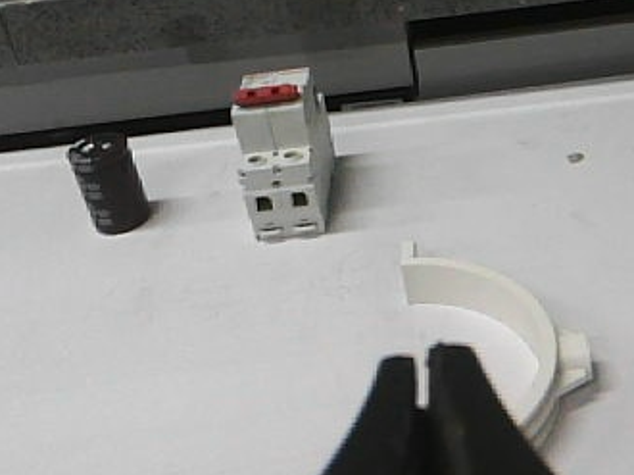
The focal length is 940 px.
### In standard image pixel coordinates, would the check x(the breaker) < x(the black cylinder near column 102, row 160) pass?
no

### To keep the black cylinder near column 102, row 160 from colliding with the breaker, which sideways direction in the image should it not be moved, right or left?
right

